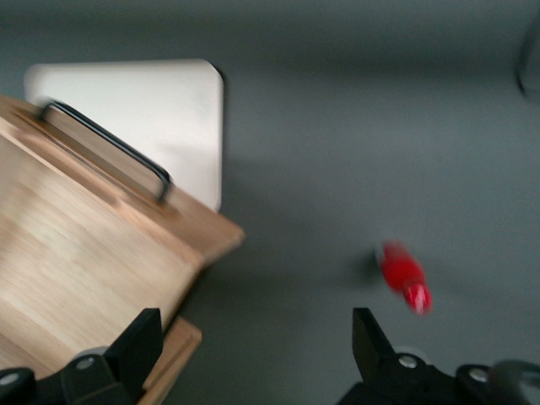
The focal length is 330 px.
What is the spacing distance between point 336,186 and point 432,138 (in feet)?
0.564

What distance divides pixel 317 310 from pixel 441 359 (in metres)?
0.232

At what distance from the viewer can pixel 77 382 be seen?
0.296 ft

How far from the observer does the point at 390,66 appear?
52.1 cm

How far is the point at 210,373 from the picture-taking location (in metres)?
0.628

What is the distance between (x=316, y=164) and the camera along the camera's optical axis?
55.5 centimetres

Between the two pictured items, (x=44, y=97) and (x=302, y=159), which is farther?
(x=44, y=97)

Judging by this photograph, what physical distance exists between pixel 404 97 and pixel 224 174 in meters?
0.327

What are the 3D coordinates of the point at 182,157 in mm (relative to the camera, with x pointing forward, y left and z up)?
(583, 163, 82)

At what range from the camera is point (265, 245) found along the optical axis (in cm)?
58.4

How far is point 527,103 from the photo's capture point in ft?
1.642

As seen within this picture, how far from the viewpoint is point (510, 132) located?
1.670 feet

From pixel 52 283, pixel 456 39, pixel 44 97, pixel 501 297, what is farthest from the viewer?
pixel 44 97

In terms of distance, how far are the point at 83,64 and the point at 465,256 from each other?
0.752 meters

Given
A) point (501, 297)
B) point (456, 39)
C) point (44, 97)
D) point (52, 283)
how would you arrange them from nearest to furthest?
point (52, 283) → point (456, 39) → point (501, 297) → point (44, 97)

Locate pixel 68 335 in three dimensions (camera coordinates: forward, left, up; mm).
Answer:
(364, 232, -150)

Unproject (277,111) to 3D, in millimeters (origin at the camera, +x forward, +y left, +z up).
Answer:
(552, -6, 155)

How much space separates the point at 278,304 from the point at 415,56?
477mm

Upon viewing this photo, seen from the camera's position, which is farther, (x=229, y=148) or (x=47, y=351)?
(x=229, y=148)

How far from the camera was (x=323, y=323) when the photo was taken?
1.924 ft

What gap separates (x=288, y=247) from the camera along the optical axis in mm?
579

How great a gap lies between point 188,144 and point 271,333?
0.377m
